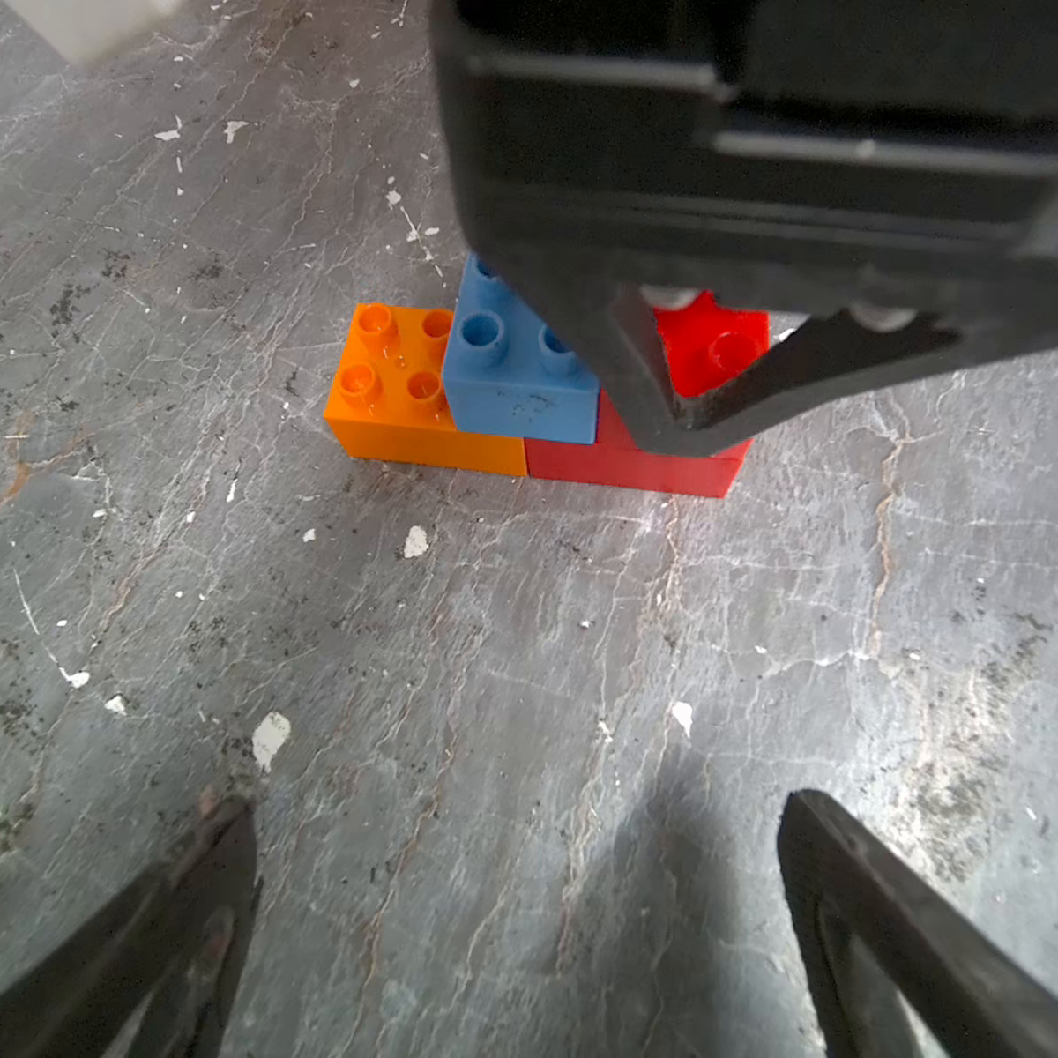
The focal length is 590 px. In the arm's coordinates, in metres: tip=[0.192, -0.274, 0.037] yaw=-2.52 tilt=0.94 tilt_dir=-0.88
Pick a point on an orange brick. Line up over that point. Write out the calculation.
Orange brick: pixel (400, 406)
Going straight down, the gripper lands at: (536, 836)
Offset right in the image ≈ -0.030 m
Offset up in the image ≈ 0.085 m
Image right, in the arm's axes = (cos(yaw), sin(yaw)) = (cos(-2.52), sin(-2.52)) = (-0.813, -0.582)
Image up, in the arm's axes = (-sin(yaw), cos(yaw)) = (0.582, -0.813)
Move = offset right × image right + offset up × image up = -0.030 × (-0.813, -0.582) + 0.085 × (0.582, -0.813) = (0.074, -0.052) m
Goal = tip + move = (0.192, -0.274) + (0.074, -0.052) = (0.266, -0.326) m
Distance to move = √(0.074² + (-0.052)²) = 0.090 m
Lined up before moving (within 0.02 m)? 0.090 ≥ 0.02, so no
